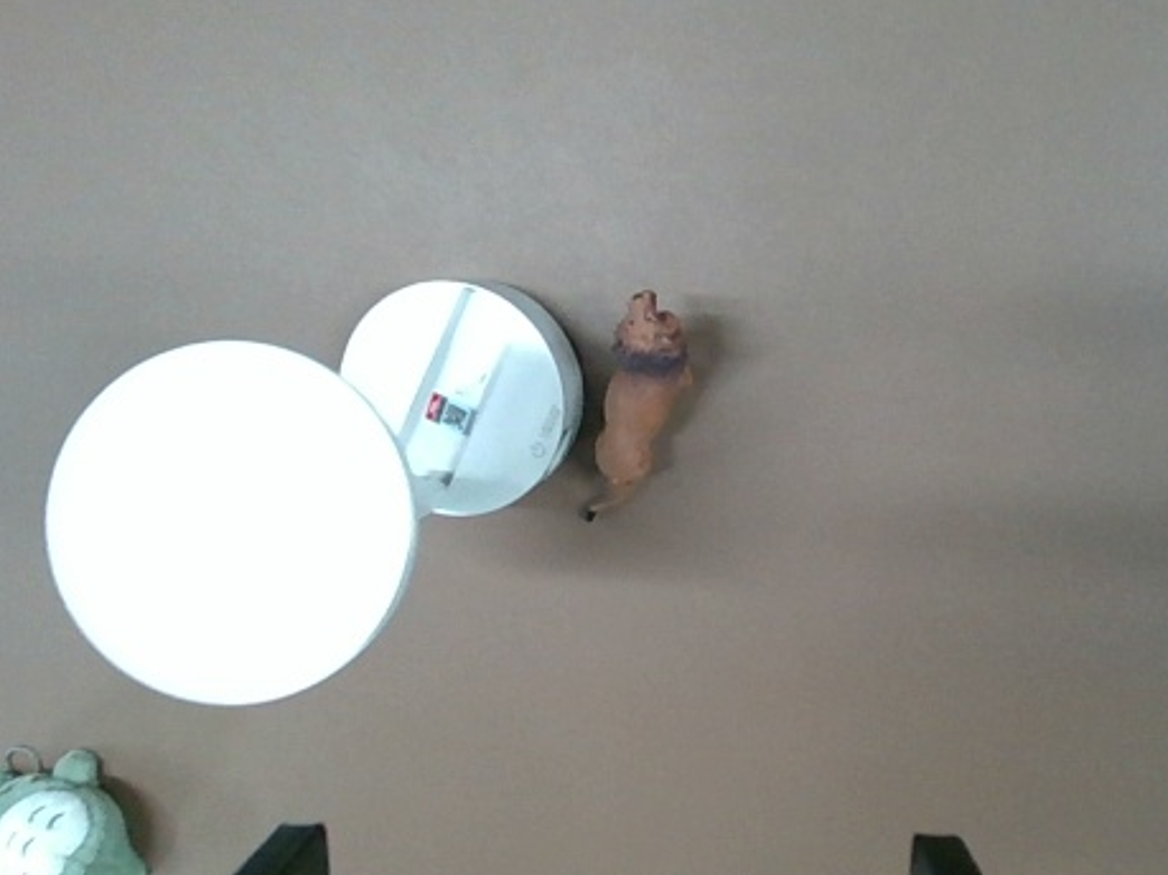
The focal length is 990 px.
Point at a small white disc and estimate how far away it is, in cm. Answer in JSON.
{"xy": [466, 395], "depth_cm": 49.7}
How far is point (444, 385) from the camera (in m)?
0.498
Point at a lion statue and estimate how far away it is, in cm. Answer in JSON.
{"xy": [645, 400], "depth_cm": 44.6}
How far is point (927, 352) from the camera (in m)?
0.481
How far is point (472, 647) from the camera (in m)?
0.561
